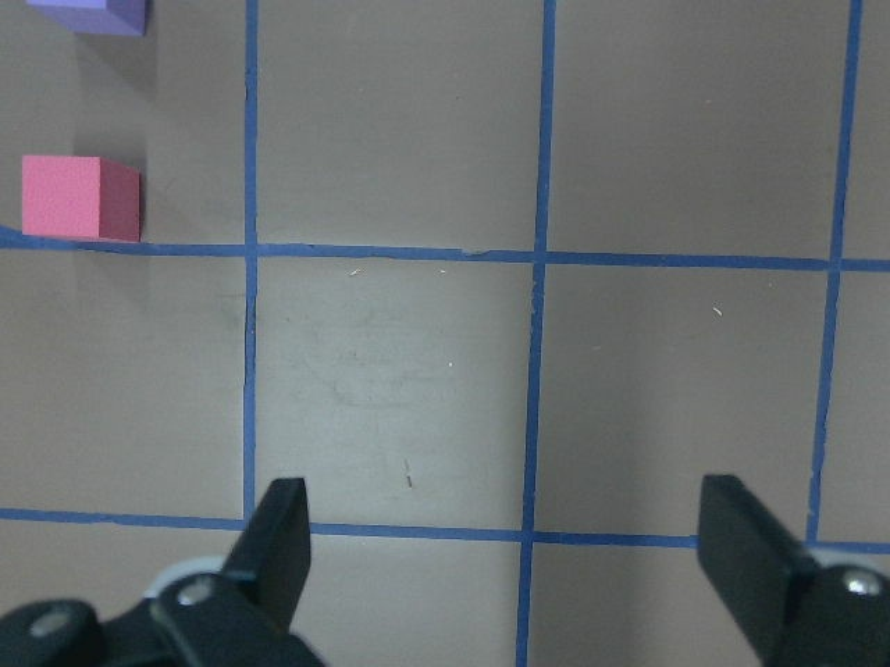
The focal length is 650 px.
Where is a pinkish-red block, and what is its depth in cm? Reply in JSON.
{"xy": [75, 198], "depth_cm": 48.0}
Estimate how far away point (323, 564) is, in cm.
56.2
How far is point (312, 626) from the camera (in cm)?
56.7
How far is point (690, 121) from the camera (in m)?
0.521
